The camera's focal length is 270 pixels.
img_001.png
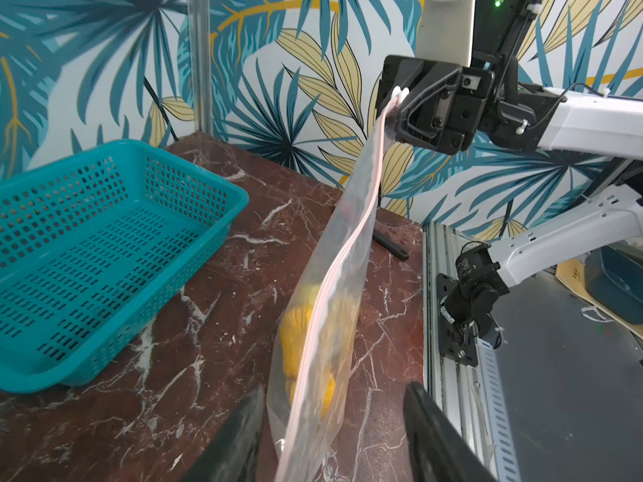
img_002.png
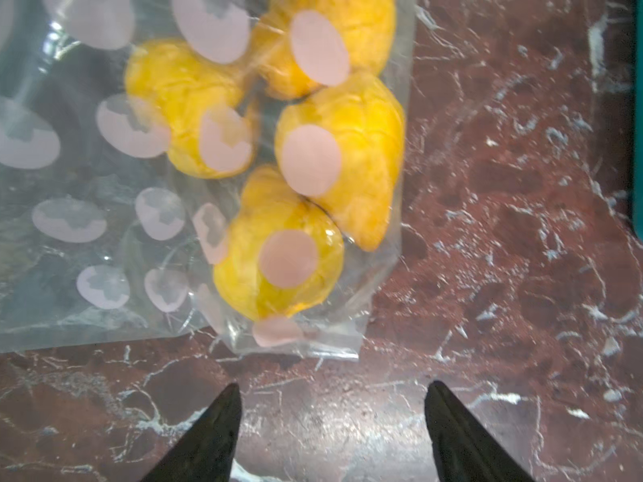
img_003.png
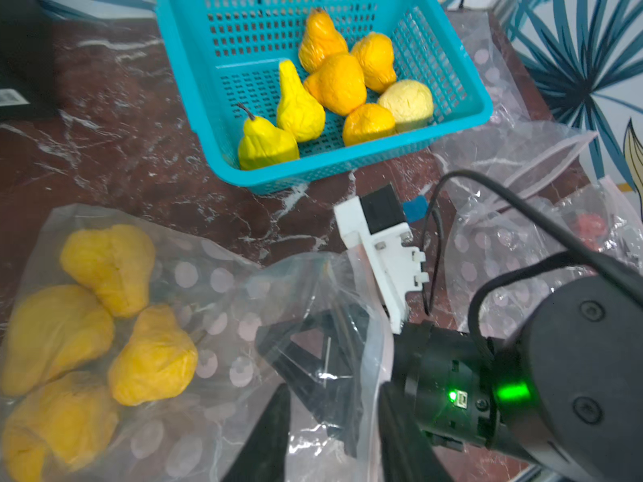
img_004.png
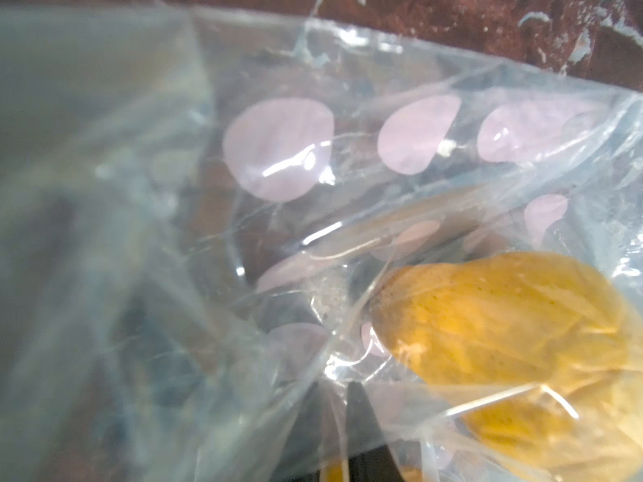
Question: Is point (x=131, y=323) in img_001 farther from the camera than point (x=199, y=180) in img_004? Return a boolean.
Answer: True

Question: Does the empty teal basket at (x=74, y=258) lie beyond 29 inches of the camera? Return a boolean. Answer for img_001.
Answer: False

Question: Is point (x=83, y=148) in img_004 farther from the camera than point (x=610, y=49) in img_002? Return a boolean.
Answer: False

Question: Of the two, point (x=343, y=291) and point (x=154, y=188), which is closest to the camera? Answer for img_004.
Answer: Point (x=154, y=188)

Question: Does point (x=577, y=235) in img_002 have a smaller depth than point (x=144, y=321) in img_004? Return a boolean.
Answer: False

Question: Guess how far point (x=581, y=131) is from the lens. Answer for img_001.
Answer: 12.0 inches

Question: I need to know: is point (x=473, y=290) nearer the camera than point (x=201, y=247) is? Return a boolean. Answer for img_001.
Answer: False

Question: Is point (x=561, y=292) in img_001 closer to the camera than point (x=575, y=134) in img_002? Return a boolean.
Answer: False

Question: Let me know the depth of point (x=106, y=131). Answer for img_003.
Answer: 13.5 inches

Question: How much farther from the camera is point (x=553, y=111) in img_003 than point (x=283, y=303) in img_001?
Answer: 3.0 inches

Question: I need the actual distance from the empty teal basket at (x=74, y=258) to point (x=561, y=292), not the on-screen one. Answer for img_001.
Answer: 42.2 inches

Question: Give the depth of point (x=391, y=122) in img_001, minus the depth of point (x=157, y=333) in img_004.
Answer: 5.1 inches

